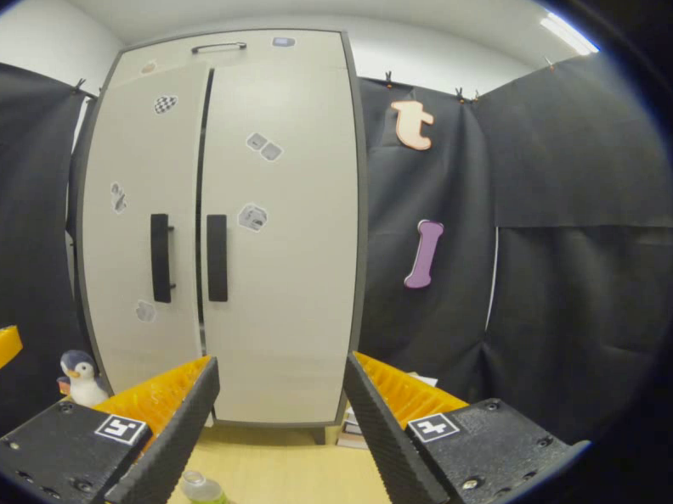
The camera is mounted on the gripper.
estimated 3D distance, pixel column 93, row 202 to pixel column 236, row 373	43.6 centimeters
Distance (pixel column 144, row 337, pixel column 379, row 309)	83.8 centimeters
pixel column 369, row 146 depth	100.0 centimeters
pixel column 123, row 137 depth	32.9 centimeters
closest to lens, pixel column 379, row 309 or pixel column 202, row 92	Pixel column 202, row 92
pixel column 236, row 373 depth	40.5 centimeters
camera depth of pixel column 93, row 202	32.7 centimeters
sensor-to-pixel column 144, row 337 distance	36.5 centimeters
